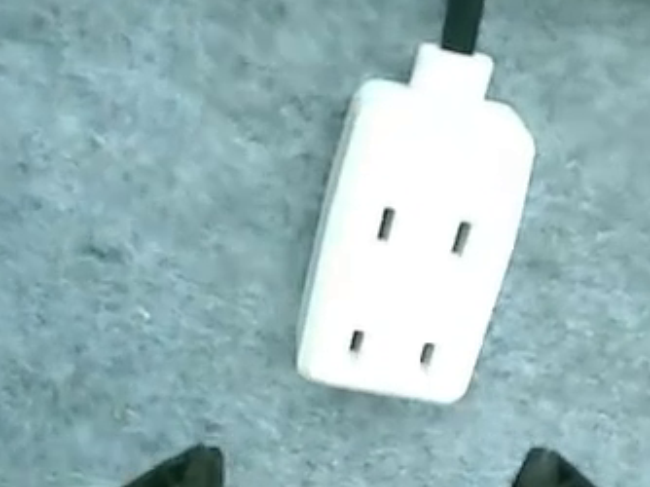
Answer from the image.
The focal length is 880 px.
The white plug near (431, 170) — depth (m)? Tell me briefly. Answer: The range from the camera to the white plug near (431, 170) is 0.135 m.
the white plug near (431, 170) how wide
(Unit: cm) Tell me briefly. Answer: A grasp on the white plug near (431, 170) requires a jaw opening of about 3.0 cm.
